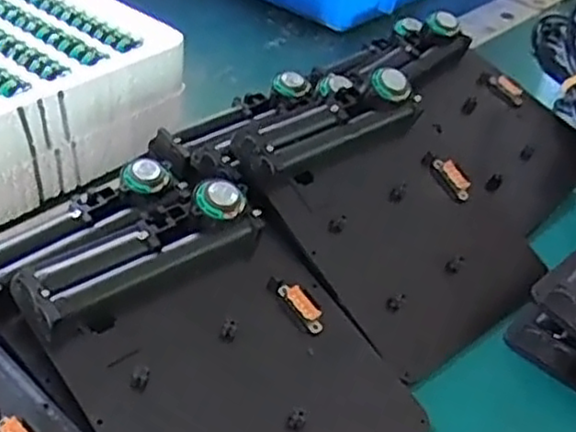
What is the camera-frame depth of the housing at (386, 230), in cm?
33.0
